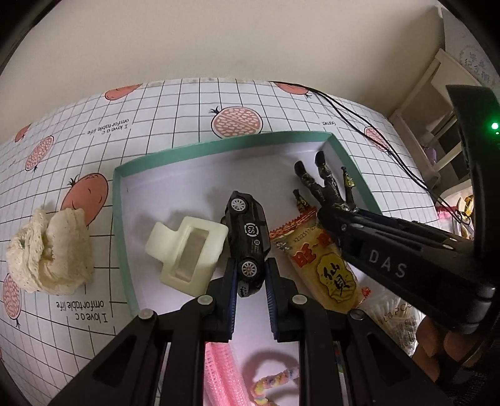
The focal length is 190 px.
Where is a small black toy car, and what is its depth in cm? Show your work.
Pixel: (249, 241)
Opposite edges: (236, 190), (259, 289)
Size in pixels = sqrt((259 - 236)**2 + (289 - 190)**2) = 102 px
Real size ~ 6.9 cm
Distance from the camera = focal length * real size / size in pixels = 190 * 6.9 / 102 = 12.9 cm
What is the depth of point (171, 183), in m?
0.163
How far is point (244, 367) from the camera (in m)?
0.114
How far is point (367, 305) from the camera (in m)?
0.133
